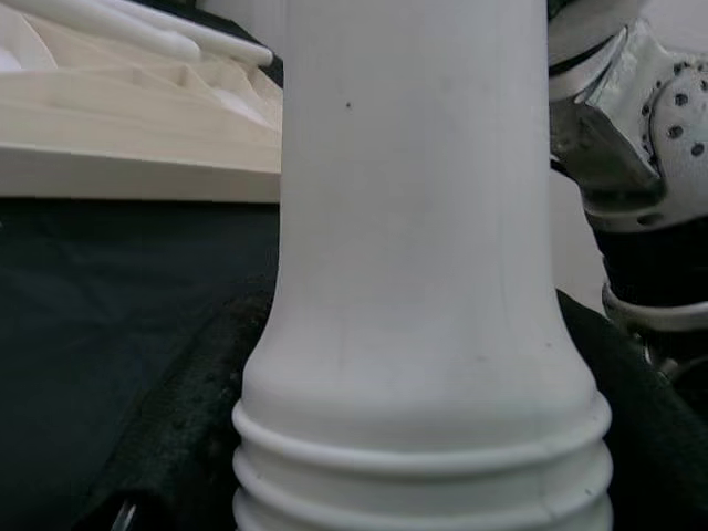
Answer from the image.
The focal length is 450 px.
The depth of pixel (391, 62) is 5.5 cm.
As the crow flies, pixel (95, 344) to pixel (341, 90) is 22.6 cm.
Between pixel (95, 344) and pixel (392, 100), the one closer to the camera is pixel (392, 100).
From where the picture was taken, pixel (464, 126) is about 5.6 cm away.
